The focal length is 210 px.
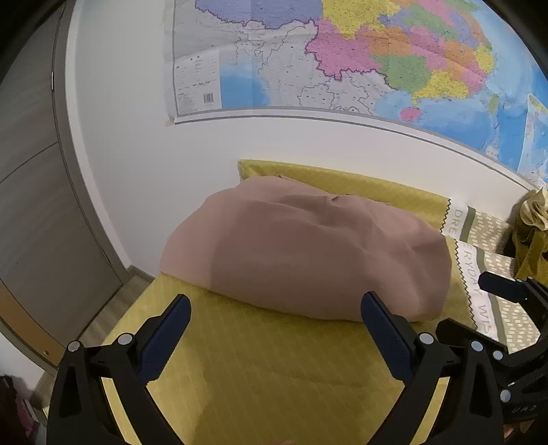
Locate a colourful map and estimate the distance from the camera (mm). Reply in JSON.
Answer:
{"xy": [343, 62], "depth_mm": 205}

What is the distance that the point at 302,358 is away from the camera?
15.6 centimetres

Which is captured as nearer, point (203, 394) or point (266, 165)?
point (203, 394)

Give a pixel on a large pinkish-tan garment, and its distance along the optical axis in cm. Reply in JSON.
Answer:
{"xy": [308, 253], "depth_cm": 20.0}

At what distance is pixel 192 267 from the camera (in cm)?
22.6

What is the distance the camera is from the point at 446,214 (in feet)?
0.933

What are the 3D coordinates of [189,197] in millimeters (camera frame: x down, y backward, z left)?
(-86, -451, 196)

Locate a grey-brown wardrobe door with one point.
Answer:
(38, 205)

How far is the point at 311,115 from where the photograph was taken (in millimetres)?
274

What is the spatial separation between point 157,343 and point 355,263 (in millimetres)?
172

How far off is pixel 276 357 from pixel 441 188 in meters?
0.354

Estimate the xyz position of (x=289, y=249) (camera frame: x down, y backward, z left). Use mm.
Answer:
(14, -207, -13)

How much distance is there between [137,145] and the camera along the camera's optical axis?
39.2cm

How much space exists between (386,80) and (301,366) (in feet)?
1.149

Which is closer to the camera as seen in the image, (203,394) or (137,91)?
(203,394)

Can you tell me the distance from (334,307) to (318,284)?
2.6cm

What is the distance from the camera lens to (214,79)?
0.267m

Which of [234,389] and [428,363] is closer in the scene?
[428,363]

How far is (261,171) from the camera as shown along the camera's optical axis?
0.358 m

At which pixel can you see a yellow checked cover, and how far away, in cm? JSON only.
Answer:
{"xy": [274, 370], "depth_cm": 14.9}

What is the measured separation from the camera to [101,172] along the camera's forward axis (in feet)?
1.632
